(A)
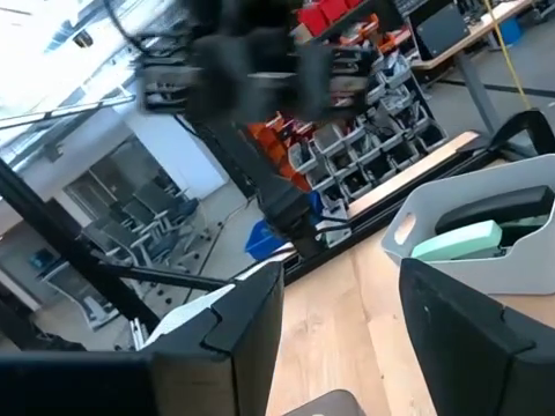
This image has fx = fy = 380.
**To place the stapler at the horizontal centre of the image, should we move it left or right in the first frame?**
left

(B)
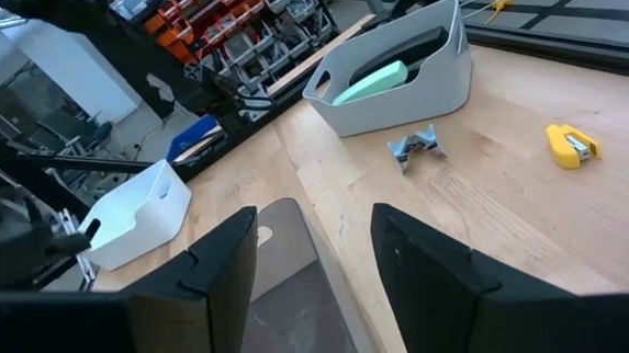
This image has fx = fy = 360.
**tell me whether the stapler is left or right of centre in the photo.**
right

